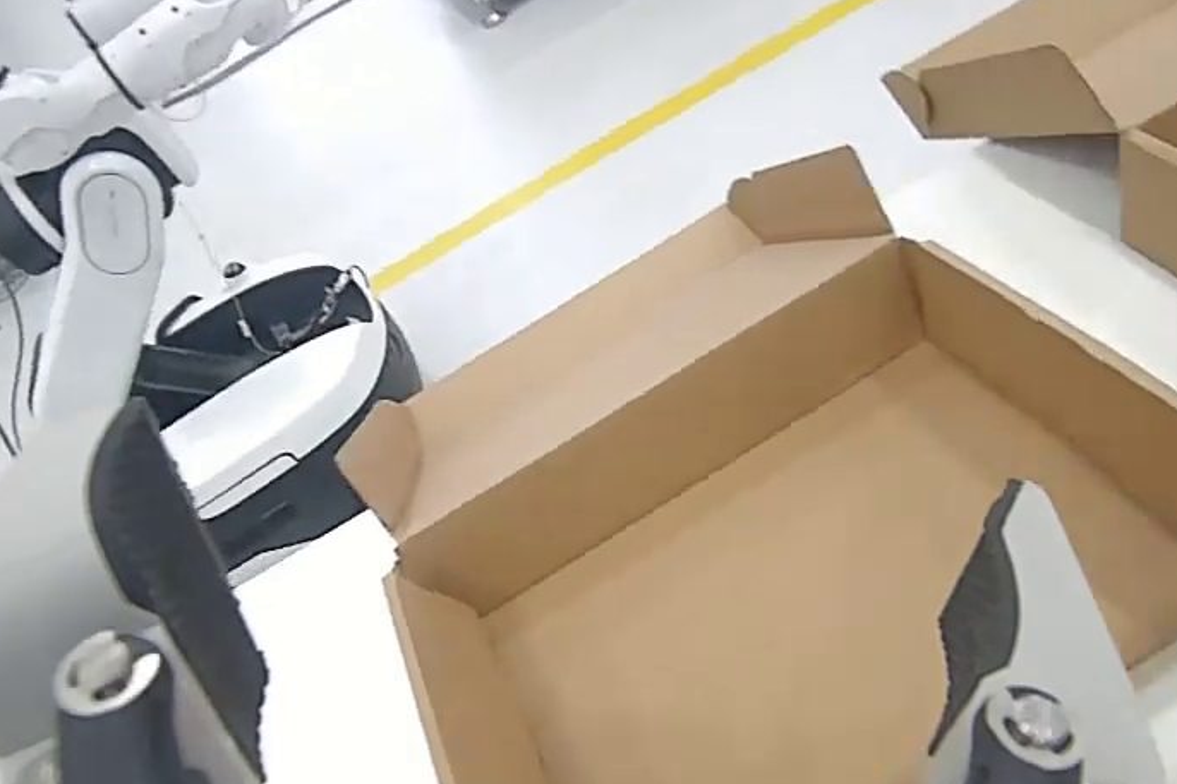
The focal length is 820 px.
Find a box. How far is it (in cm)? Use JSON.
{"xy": [687, 525], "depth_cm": 44.1}
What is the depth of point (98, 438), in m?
0.095
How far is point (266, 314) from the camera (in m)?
1.669
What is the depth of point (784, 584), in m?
0.395
